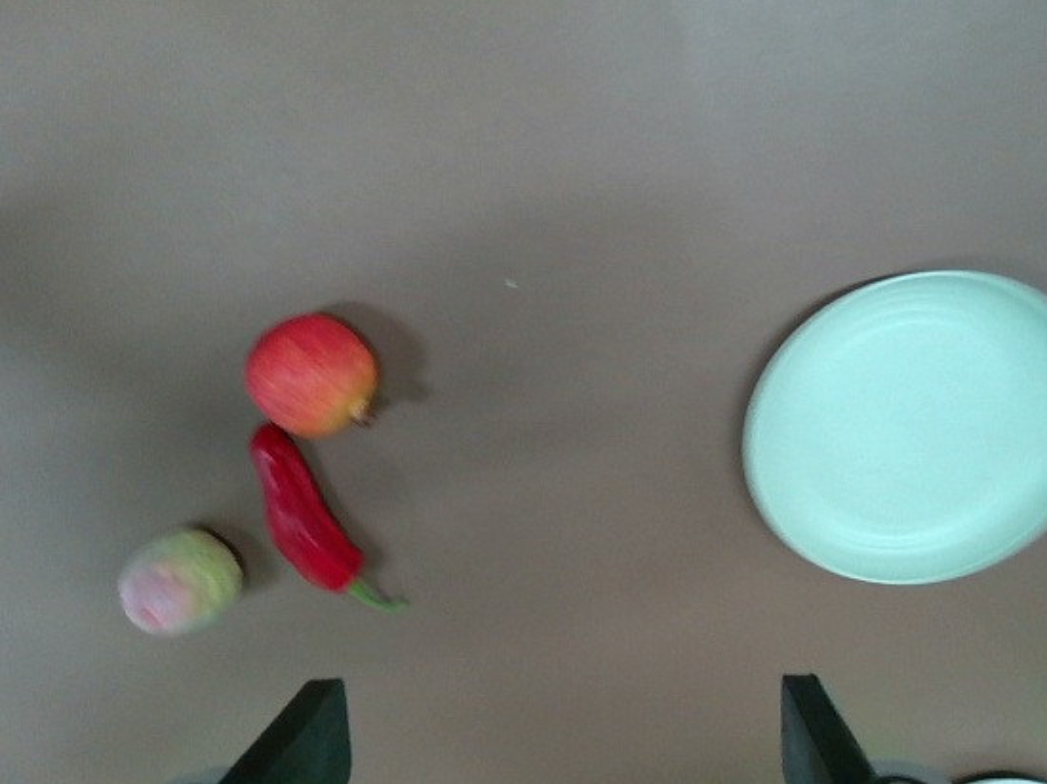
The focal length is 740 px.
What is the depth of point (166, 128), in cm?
46.2
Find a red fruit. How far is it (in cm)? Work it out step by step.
Position in the image: (311, 370)
Endpoints: (246, 375), (375, 375)
Size in the image = 375 - 246 = 129 px
Real size ≈ 7.8 cm
Depth = focal length * real size / size in the image = 740 * 7.8 / 129 = 44.7 cm
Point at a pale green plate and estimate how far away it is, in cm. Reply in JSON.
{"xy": [924, 423], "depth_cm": 49.8}
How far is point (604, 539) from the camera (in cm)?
55.8
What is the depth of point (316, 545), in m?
0.532
